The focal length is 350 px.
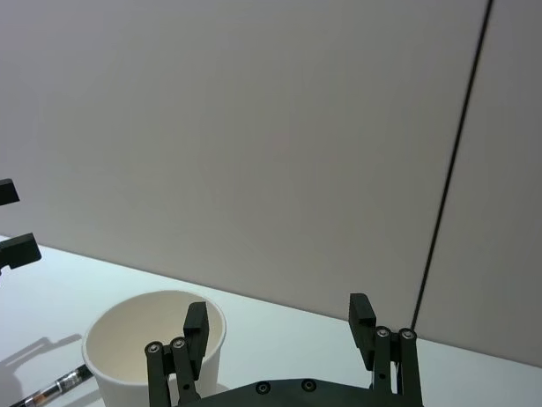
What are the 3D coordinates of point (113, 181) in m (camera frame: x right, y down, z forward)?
(-0.208, -0.030, 0.455)

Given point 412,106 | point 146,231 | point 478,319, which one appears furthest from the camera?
point 146,231

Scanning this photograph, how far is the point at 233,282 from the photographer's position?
0.446 metres

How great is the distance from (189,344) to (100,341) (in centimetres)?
12.7

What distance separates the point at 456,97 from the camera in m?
0.289

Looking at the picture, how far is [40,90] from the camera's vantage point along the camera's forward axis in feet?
1.449

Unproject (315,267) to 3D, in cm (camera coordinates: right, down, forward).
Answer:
(5.0, 7.3, 39.7)

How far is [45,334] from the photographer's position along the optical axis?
1.203 ft

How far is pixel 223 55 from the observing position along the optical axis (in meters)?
0.345

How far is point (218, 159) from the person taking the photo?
38.9cm

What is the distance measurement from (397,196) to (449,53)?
130 millimetres

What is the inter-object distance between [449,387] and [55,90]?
1.830 feet

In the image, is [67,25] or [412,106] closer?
[412,106]

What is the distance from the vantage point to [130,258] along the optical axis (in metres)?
0.493

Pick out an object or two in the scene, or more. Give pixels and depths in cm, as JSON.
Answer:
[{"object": "white paper cup", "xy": [132, 342], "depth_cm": 25.8}]

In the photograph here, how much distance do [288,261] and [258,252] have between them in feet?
0.124

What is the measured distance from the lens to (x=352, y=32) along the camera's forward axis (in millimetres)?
298

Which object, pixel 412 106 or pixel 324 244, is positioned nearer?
pixel 412 106
